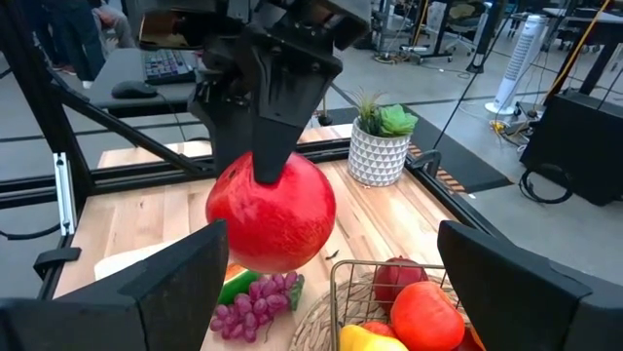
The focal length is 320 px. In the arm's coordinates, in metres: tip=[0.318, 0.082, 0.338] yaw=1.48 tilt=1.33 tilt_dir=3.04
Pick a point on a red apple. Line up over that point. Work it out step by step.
Red apple: at (277, 214)
Going straight down, the gripper lands: below the image
Gap right in the image ≈ -0.027 m
Gap up in the image ≈ 0.054 m
Image right, in the arm's axes = (cos(yaw), sin(yaw)) = (cos(1.48), sin(1.48)) = (0.091, 0.996)
Image up, in the arm's axes = (-sin(yaw), cos(yaw)) = (-0.996, 0.091)
Move = gap right * image right + gap up * image up = -0.027 * (0.091, 0.996) + 0.054 * (-0.996, 0.091) = (-0.056, -0.022) m
New position = tip + move = (0.318, 0.082) + (-0.056, -0.022) = (0.262, 0.060) m
Length of the move = sqrt((-0.056)^2 + (-0.022)^2) = 0.060 m
Already lined up (within 0.02 m)? 0.060 >= 0.02, so no
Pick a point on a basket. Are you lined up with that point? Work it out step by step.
Basket: at (347, 306)
Going straight down, the gripper lands: below the image
Gap right in the image ≈ 0.051 m
Gap up in the image ≈ 0.187 m
Image right, in the arm's axes = (cos(yaw), sin(yaw)) = (cos(1.48), sin(1.48)) = (0.091, 0.996)
Image up, in the arm's axes = (-sin(yaw), cos(yaw)) = (-0.996, 0.091)
Move = gap right * image right + gap up * image up = 0.051 * (0.091, 0.996) + 0.187 * (-0.996, 0.091) = (-0.182, 0.068) m
New position = tip + move = (0.318, 0.082) + (-0.182, 0.068) = (0.136, 0.150) m
Length of the move = sqrt((-0.182)^2 + 0.068^2) = 0.194 m
Lined up (within 0.02 m)? 0.194 >= 0.02, so no
